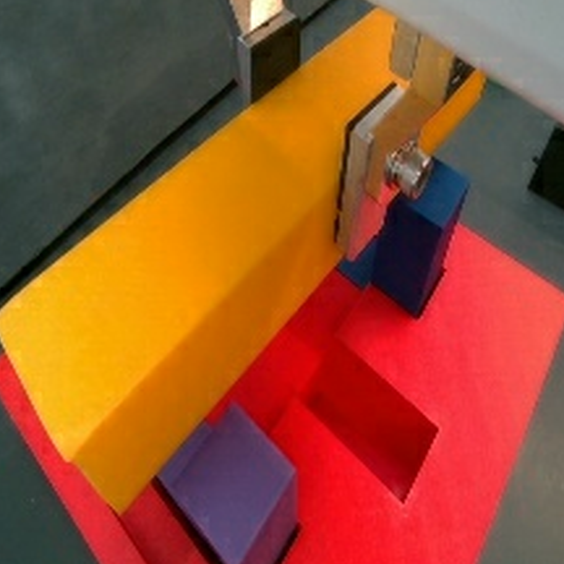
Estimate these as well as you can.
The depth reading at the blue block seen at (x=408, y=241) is 0.198 m.
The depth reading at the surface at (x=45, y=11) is 0.319 m.
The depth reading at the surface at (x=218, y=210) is 0.112 m.
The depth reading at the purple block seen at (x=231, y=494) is 0.135 m.
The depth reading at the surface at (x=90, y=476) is 0.090 m.
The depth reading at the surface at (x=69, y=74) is 0.328 m.
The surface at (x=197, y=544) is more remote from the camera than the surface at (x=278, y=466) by 0.048 m.
